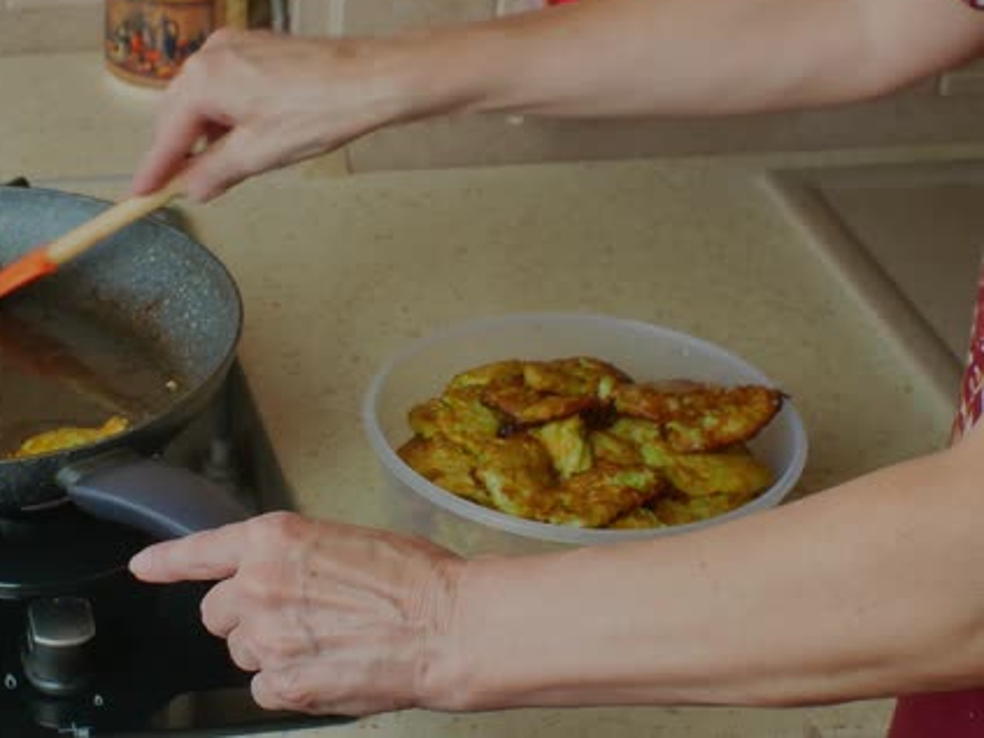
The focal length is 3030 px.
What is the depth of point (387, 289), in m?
1.569
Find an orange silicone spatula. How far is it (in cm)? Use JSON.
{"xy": [63, 250], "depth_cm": 145.7}
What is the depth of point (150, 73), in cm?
175.6
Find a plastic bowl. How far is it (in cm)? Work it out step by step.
Pixel: (550, 343)
Edges: (368, 436), (792, 403)
Span in the image = √((792 − 368)² + (436 − 403)²) = 425 px
Real span ≈ 20.2 cm
Depth = focal length × real span / span in the image = 3030 × 20.2 / 425 = 144.0 cm
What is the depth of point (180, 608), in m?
1.318
